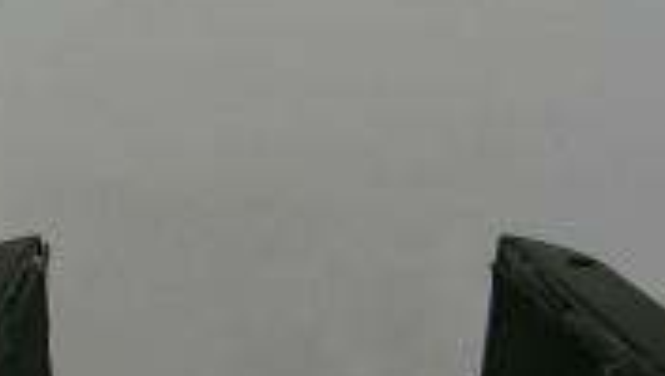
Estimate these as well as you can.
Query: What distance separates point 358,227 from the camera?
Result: 166 mm.
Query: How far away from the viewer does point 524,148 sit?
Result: 184 mm.
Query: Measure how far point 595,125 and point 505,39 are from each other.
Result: 32 mm.
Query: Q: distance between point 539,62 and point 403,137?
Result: 41 mm.
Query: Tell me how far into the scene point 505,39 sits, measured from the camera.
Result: 207 mm.
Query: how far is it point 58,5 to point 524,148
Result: 118 mm.
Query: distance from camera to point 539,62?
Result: 202 mm.
